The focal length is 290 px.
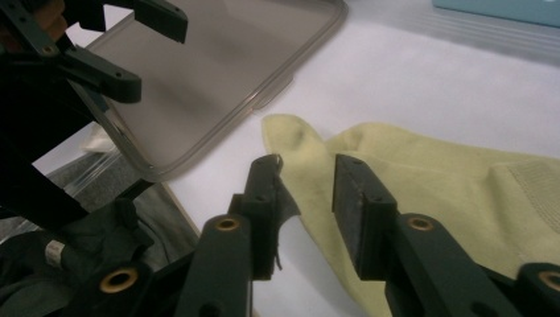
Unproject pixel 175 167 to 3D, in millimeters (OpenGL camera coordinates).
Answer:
(-81, -7, -222)

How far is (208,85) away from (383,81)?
0.16 m

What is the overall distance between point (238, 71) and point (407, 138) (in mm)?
165

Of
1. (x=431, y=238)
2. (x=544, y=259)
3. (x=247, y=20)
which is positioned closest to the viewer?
(x=431, y=238)

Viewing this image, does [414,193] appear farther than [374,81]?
No

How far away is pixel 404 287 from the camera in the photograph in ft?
0.21

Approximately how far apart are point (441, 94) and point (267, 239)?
16.4 cm

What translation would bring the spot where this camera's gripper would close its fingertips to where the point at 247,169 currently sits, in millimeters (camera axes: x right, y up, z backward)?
(-31, -1, -88)

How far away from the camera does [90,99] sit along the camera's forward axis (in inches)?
11.92

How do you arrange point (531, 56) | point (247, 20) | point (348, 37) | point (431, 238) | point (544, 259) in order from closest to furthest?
point (431, 238)
point (544, 259)
point (531, 56)
point (348, 37)
point (247, 20)

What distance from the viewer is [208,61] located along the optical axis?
29.3 cm

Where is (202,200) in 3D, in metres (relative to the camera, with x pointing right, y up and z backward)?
(-0.053, -0.029, -0.200)

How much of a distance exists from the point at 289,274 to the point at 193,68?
0.759 ft

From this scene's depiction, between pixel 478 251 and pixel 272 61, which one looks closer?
pixel 478 251

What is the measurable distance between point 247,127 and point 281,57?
0.255 ft

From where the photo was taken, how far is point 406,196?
0.14m

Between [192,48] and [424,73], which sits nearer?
[424,73]

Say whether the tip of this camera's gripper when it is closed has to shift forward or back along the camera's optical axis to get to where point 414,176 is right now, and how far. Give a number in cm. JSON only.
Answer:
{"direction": "forward", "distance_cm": 3.8}

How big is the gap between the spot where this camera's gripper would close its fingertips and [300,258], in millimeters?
64

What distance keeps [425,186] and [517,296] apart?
0.307 feet

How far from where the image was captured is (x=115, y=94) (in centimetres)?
17.2

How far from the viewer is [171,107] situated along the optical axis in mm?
272

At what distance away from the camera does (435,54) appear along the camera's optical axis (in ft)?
0.65

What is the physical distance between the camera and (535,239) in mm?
123

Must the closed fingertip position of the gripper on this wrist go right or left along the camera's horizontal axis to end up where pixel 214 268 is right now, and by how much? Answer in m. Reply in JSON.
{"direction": "left", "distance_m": 0.021}

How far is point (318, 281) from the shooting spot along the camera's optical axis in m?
0.15

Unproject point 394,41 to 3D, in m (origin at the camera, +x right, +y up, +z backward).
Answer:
(0.088, 0.089, -0.218)
